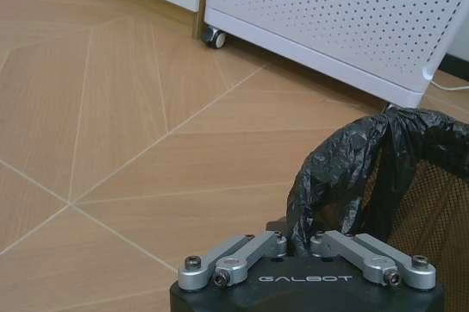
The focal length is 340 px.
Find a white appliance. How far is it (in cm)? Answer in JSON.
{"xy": [368, 11], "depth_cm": 67.1}
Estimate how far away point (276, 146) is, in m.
0.637
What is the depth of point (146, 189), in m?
0.495
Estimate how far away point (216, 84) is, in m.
0.753
